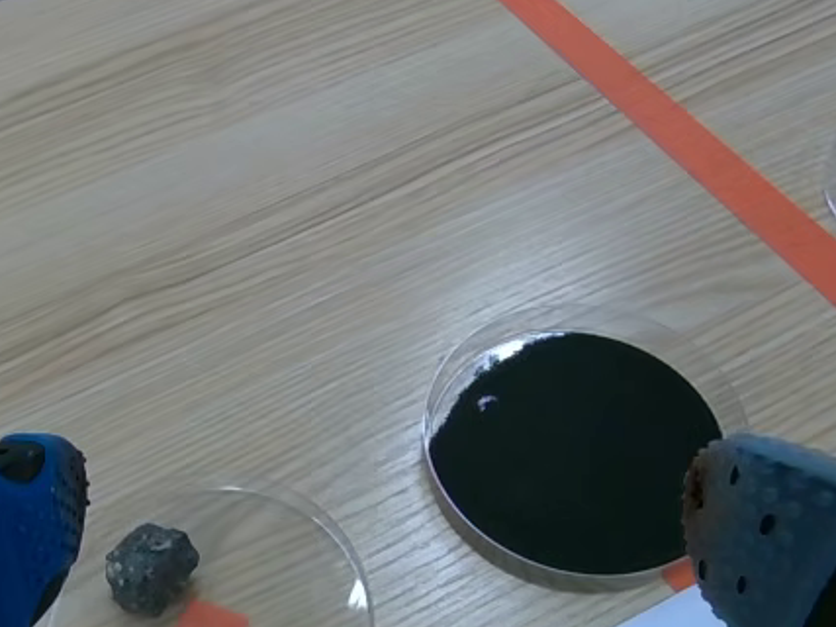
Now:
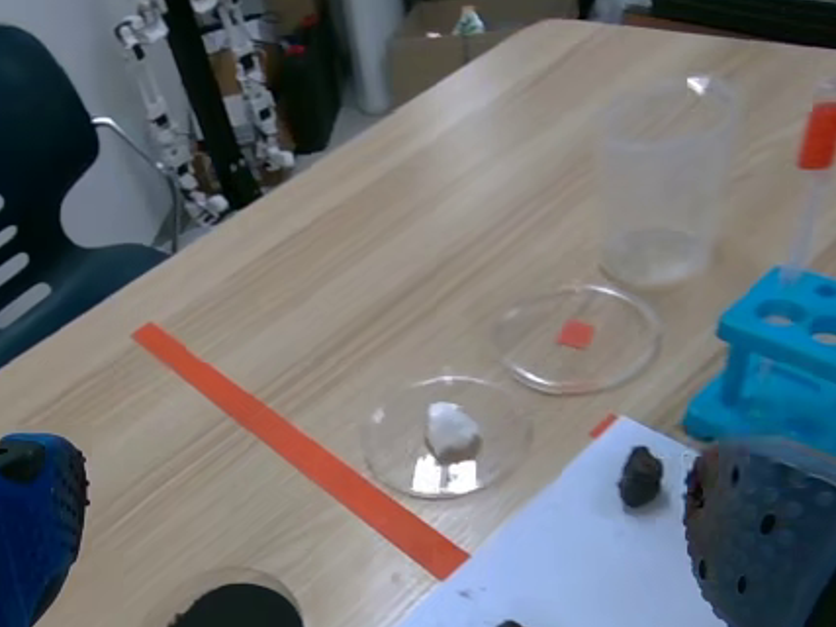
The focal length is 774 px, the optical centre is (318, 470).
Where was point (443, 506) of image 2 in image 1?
out of view
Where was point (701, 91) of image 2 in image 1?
out of view
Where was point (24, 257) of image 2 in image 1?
out of view
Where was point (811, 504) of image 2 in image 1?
on the gripper
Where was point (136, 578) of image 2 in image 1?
[423, 283]
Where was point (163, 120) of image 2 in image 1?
out of view
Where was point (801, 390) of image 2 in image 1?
out of view
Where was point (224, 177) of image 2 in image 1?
out of view
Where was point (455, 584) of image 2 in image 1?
out of view
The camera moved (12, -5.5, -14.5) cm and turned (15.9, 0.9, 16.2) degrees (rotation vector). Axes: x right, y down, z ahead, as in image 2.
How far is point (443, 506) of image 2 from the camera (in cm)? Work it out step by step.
Same point in image 1: out of view, so can't triangulate
Depth ≈ 39.5 cm
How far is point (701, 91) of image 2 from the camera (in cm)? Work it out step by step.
Same point in image 1: out of view, so can't triangulate
Depth ≈ 43.1 cm
